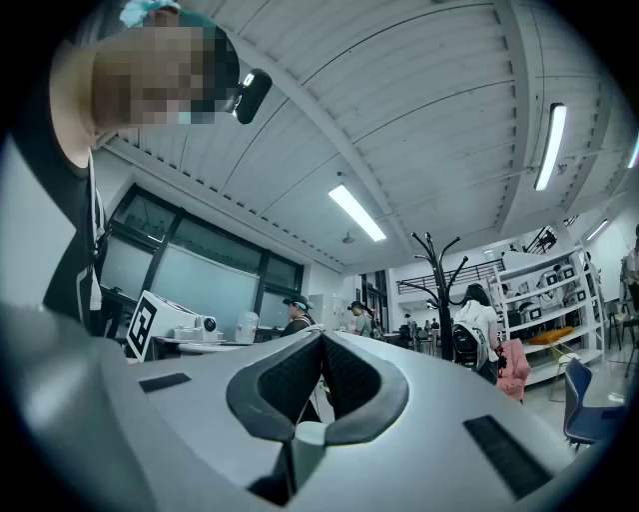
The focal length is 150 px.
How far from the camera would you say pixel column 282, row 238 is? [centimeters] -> 281.2 cm.
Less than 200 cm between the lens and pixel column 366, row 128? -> Yes.
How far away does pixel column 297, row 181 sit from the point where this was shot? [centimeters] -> 180.7 cm.
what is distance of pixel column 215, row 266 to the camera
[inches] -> 86.7 in.
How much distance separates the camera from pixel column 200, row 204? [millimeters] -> 1867 mm.
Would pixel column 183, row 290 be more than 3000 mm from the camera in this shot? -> No.
